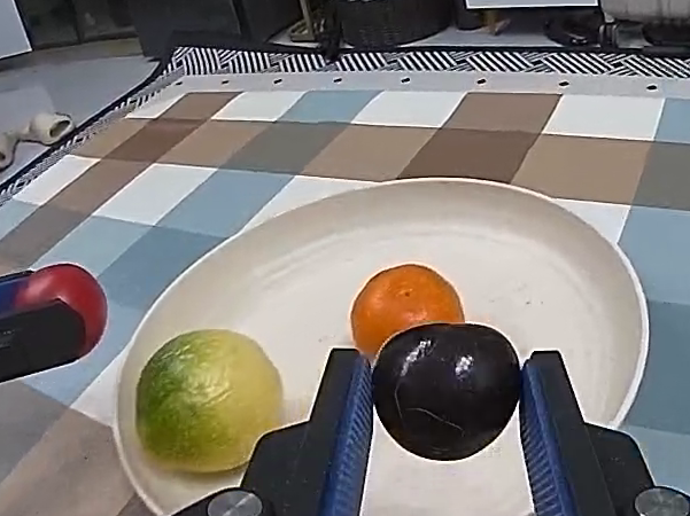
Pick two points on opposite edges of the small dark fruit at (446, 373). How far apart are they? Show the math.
Real size ~ 2.5 cm
Edge pixels: (446, 323), (446, 460)
Size in pixels = 460 - 323 = 137 px
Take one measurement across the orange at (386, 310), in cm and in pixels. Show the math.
Real size ~ 3.7 cm
Edge pixels: (352, 325), (450, 285)
Size in pixels = sqrt((450 - 352)**2 + (325 - 285)**2) = 106 px
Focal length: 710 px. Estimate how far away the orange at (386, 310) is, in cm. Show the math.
Depth = focal length * real size / size in pixels = 710 * 3.7 / 106 = 24.8 cm
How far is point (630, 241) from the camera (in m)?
0.306
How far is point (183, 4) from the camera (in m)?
2.107
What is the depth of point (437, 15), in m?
1.893
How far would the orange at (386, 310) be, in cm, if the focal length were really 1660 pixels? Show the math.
Depth = focal length * real size / size in pixels = 1660 * 3.7 / 106 = 57.9 cm
